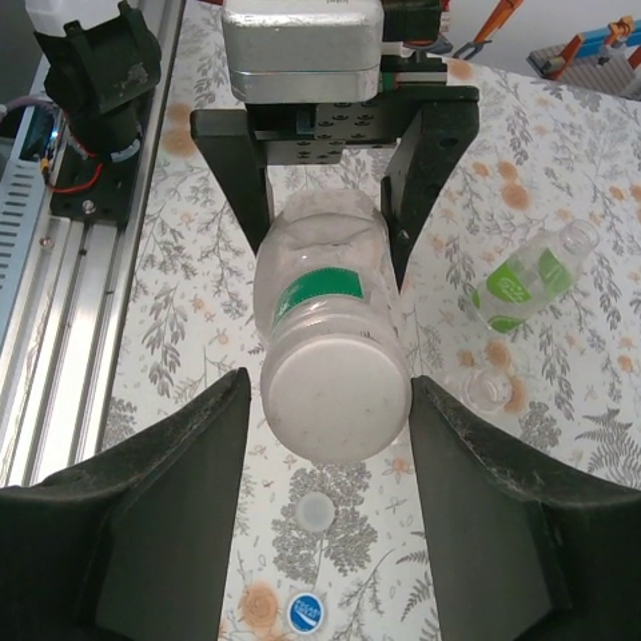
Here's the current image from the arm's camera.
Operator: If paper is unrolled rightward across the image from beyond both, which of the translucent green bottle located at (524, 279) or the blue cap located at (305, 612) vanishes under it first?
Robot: The blue cap.
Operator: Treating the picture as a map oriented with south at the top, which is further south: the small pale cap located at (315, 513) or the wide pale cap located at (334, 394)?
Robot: The wide pale cap.
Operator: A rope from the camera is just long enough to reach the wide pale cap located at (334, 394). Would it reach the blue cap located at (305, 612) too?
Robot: No.
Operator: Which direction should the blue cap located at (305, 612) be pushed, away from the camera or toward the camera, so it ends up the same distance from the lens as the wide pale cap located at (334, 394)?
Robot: Toward the camera.
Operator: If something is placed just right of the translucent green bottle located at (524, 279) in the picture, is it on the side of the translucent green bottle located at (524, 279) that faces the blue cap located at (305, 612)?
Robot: No.
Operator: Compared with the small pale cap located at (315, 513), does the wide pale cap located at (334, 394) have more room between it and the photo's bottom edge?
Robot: Yes.
